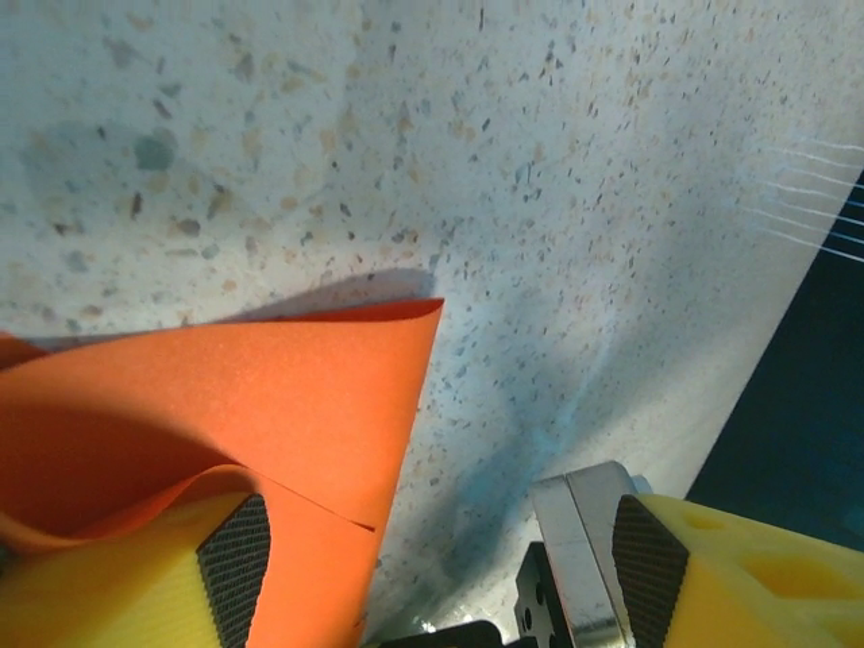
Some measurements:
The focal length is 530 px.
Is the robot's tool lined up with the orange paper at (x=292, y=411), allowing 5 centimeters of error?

Yep

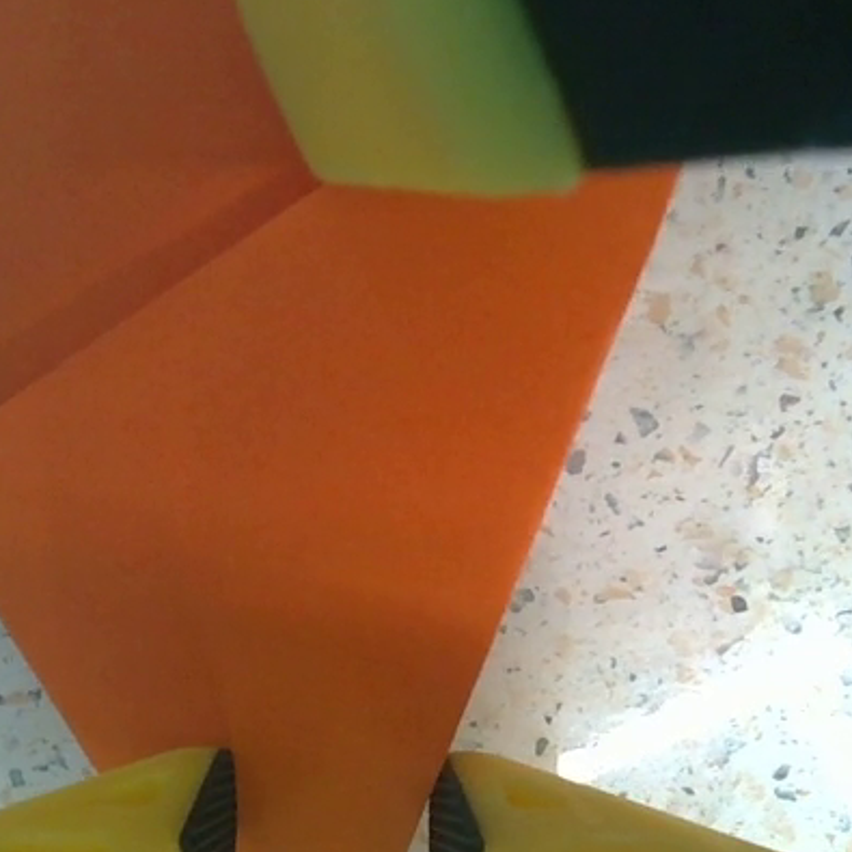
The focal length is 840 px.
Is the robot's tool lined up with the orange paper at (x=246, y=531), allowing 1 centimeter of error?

Nope

